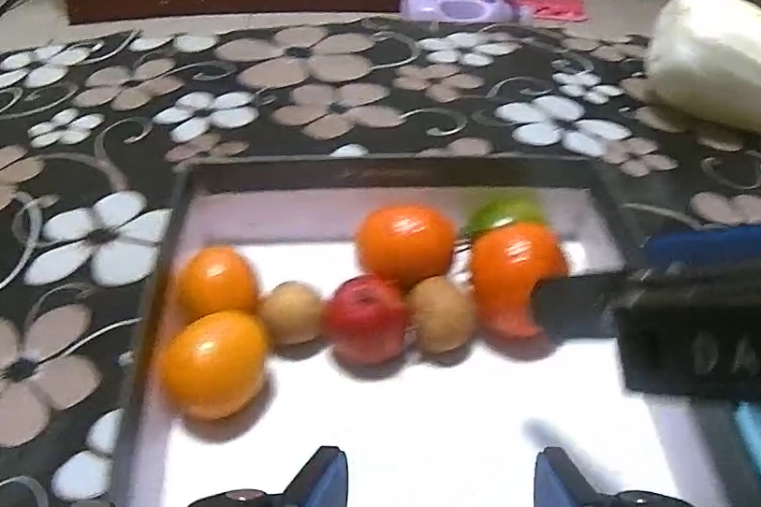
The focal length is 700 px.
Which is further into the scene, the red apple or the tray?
tray

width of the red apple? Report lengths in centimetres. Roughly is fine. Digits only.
3

